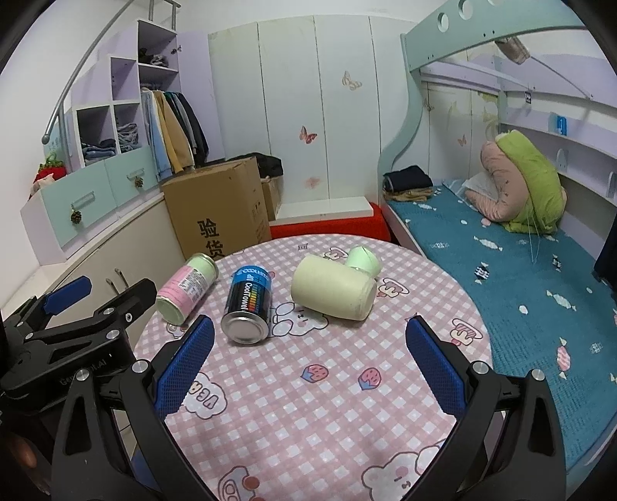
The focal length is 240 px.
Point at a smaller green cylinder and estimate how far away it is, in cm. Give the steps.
Pixel: (364, 261)
Edge pixels: (348, 253), (381, 268)
Size in pixels = √((381 − 348)² + (268 − 253)²) = 36 px
True size ≈ 6.0 cm
Depth = focal length × true size ÷ size in pixels = 240 × 6.0 ÷ 36 = 40.0 cm
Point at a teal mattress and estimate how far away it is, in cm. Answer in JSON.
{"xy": [500, 261], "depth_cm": 79.3}
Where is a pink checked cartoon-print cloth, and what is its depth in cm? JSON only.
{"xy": [308, 405], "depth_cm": 22.5}
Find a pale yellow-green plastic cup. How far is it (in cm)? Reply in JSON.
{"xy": [334, 288], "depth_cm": 30.6}
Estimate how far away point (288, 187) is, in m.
1.736
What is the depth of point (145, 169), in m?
0.999
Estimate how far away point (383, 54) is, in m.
1.190
